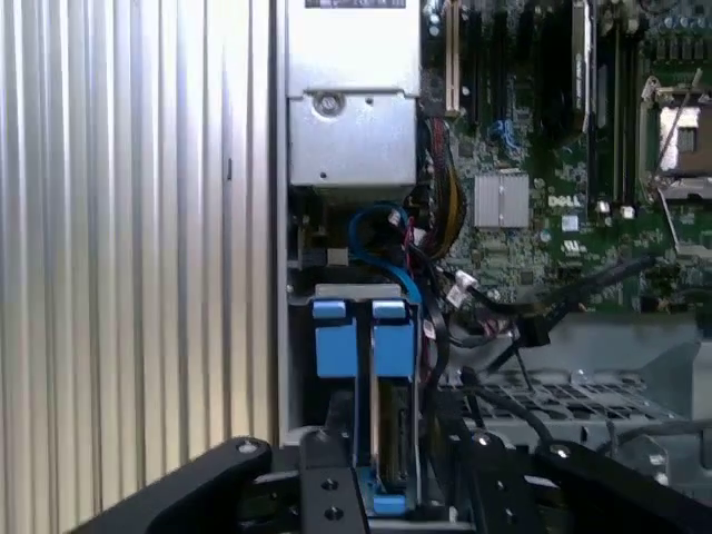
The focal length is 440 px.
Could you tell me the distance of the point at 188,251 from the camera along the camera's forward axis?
0.39 meters

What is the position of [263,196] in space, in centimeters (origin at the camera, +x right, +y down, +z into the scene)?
(-8.2, -6.6, 38.6)

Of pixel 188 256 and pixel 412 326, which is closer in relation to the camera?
pixel 412 326

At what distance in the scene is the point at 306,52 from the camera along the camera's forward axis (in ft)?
0.70

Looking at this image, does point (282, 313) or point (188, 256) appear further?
point (188, 256)

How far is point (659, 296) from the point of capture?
1.181 feet

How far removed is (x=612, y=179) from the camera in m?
0.33

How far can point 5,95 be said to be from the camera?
0.38 metres

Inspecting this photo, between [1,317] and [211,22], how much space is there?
322mm

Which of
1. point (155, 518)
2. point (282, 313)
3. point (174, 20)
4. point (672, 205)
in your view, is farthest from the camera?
point (174, 20)

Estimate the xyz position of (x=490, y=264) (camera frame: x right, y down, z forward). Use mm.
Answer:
(110, -6, 362)

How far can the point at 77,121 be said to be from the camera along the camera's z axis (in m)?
0.38

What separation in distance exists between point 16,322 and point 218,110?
26.1 centimetres

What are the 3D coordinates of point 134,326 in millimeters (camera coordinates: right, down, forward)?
(-198, 49, 388)

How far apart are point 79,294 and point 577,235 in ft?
1.42

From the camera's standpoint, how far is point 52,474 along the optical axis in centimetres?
39.3

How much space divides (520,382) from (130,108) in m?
0.41

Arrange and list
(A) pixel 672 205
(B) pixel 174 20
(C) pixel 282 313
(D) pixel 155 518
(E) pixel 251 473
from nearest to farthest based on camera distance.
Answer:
(D) pixel 155 518
(E) pixel 251 473
(C) pixel 282 313
(A) pixel 672 205
(B) pixel 174 20

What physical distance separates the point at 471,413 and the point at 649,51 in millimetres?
323

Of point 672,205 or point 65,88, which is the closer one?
point 672,205

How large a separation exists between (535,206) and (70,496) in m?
0.48

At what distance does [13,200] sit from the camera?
38.6 centimetres

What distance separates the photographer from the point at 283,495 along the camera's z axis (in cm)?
10.3
